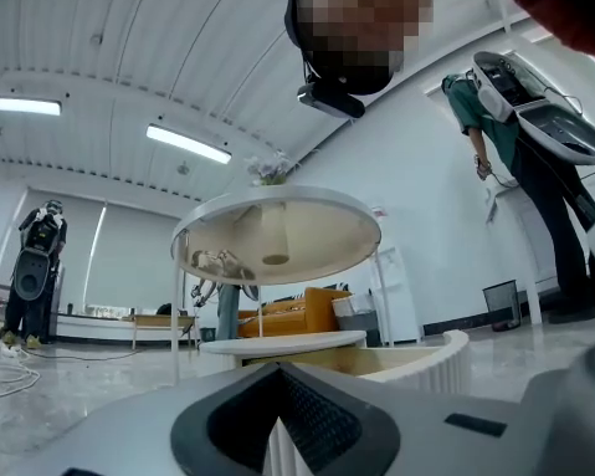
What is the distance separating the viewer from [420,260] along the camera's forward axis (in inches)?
63.04

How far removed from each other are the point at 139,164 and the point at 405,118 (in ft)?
13.15

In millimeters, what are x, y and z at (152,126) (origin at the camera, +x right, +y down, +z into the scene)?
(-1760, -1487, 1838)

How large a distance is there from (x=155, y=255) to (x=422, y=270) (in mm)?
4017

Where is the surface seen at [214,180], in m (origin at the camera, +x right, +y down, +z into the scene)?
(-1.488, -1.079, 3.213)

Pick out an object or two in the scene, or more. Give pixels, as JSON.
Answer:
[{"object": "coffee table", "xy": [276, 218]}]

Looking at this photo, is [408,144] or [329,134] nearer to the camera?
[408,144]

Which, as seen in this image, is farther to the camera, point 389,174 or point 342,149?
point 342,149

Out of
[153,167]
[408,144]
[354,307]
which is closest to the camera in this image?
[354,307]

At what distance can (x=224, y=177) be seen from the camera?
3.17 metres

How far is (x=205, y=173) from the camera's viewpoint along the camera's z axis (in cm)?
301.8

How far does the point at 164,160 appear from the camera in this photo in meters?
2.60

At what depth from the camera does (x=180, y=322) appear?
2007 millimetres

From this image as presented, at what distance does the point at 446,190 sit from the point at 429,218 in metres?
0.33

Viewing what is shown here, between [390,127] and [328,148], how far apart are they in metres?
0.96

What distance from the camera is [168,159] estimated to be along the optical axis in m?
2.61

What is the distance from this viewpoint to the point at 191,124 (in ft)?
6.75

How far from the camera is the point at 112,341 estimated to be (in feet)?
5.65
